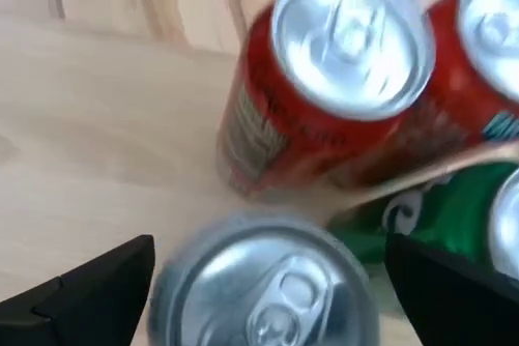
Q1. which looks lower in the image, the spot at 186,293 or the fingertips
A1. the spot at 186,293

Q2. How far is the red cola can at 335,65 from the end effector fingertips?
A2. 61 mm

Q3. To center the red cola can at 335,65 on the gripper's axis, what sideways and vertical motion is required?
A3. right: 20 mm, up: 55 mm

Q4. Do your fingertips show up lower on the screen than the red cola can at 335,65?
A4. yes

